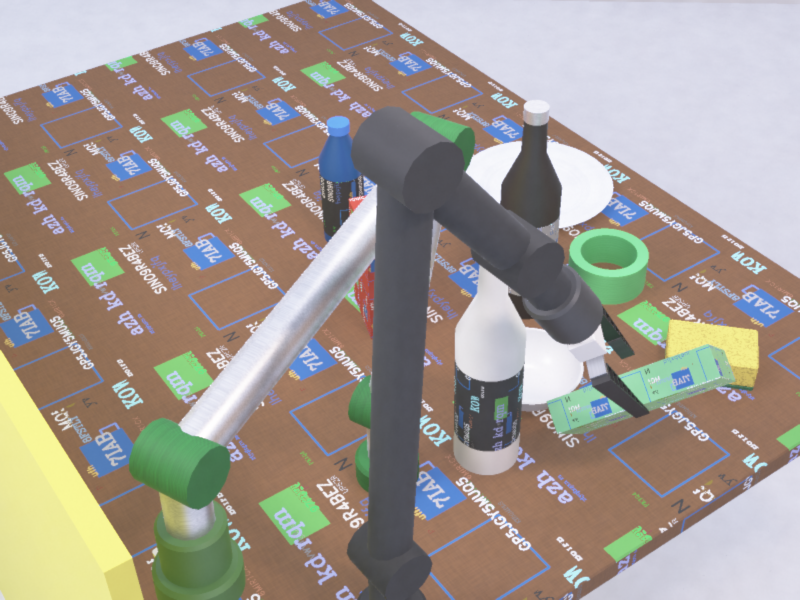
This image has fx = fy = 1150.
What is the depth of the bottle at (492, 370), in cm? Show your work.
True size ≈ 7.4 cm
Edge pixels: (455, 368), (523, 372)
Size in the image = √((523 − 455)² + (372 − 368)²) = 68 px
Depth = focal length × true size / size in the image = 1150 × 7.4 / 68 = 125.1 cm
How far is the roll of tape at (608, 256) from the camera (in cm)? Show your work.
True size ≈ 11.2 cm
Edge pixels: (586, 232), (640, 292)
Size in the image = √((640 − 586)² + (292 − 232)²) = 81 px
Depth = focal length × true size / size in the image = 1150 × 11.2 / 81 = 159.0 cm
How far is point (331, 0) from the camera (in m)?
2.25
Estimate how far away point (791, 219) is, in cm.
304.6
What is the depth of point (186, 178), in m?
1.79
